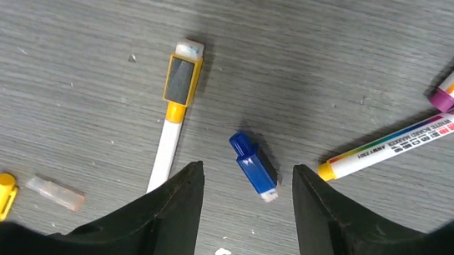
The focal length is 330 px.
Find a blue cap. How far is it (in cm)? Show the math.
Location: (253, 161)
Edges: (235, 133), (272, 191)
Span in pixels = √((272 − 235)² + (191 − 133)²) = 69 px
Physical span ≈ 3.6 cm
Distance from the camera = focal length × physical span ÷ span in pixels = 330 × 3.6 ÷ 69 = 17.2 cm
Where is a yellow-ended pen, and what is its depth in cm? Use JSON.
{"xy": [186, 59], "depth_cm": 15.1}
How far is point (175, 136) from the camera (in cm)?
17.3
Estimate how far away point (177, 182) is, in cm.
11.4
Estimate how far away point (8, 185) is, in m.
0.201
